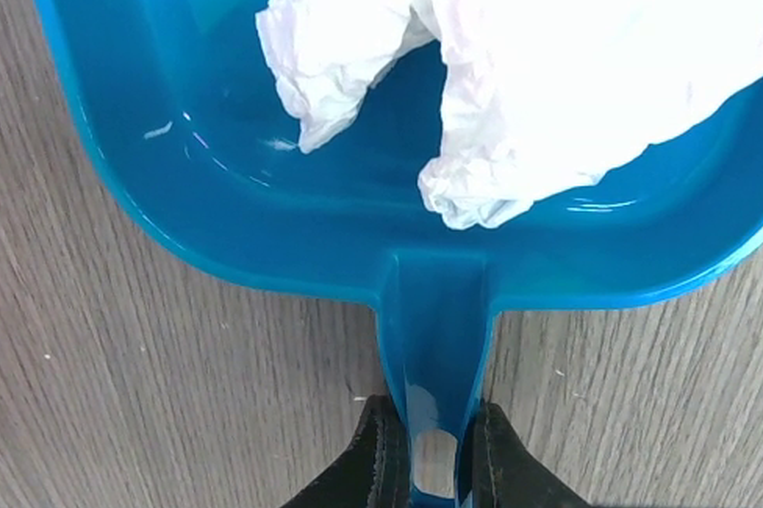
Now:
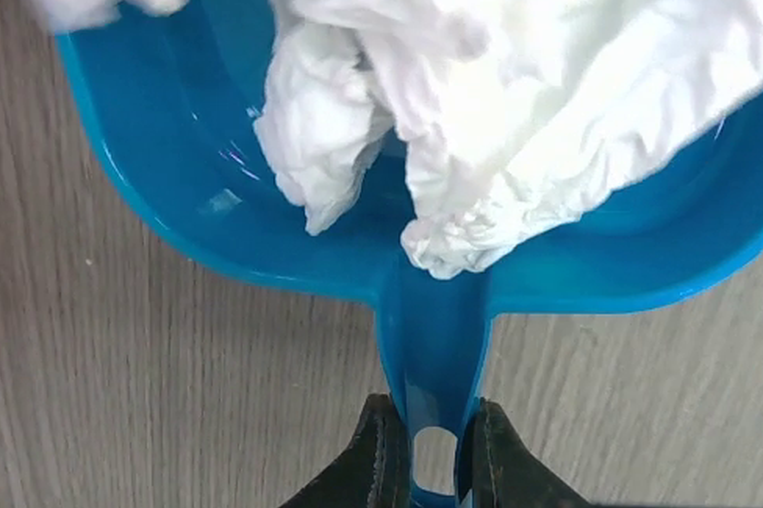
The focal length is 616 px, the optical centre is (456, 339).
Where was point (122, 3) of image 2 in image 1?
out of view
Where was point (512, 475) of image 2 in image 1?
on the gripper
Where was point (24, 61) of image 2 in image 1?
out of view
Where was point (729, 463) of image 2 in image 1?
out of view
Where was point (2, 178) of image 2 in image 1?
out of view
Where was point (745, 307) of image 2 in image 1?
out of view
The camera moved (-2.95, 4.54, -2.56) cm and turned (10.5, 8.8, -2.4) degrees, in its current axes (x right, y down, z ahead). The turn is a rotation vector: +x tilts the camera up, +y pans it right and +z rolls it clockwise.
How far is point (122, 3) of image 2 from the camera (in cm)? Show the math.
In image 1: out of view, so can't triangulate
Depth ~ 9.7 cm
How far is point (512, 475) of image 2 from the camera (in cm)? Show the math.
In image 1: it moves with the camera, so can't triangulate
Depth ~ 9.5 cm
